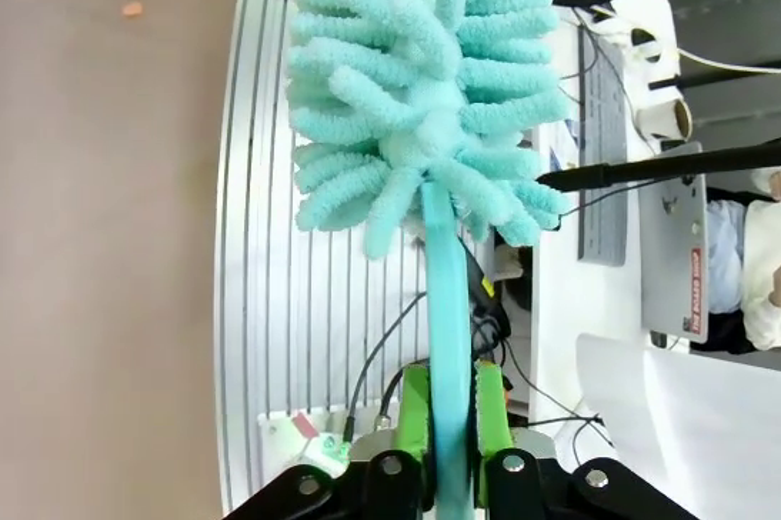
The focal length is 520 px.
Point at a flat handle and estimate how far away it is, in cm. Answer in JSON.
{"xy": [450, 340], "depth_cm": 13.7}
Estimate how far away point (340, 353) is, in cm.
71.8
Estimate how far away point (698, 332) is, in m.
0.772
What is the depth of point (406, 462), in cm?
11.3
